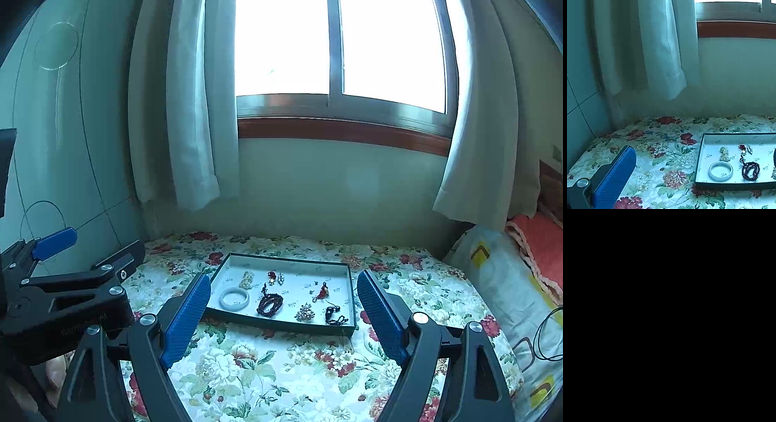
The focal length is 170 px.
Question: The spot at pixel (578, 161) is how far from the camera in m? Reply in plain English.
Answer: I'd say 0.540 meters.

Question: How long would a straight line from the spot at pixel (578, 161) to the spot at pixel (710, 16) be in m? Reply in plain English.
Answer: About 0.854 meters.

Question: So how much further back is the spot at pixel (670, 42) than the spot at pixel (754, 164), then in m? Reply in plain English.
Answer: Around 0.115 meters, I think.

Question: Which has the lower depth value, the spot at pixel (701, 132) or the spot at pixel (714, 106)? Reply in plain English.
Answer: The spot at pixel (701, 132) is the nearer one.

Question: What's the range from the camera to the spot at pixel (586, 126) in m? Reply in plain English.
Answer: 0.720 meters, roughly.

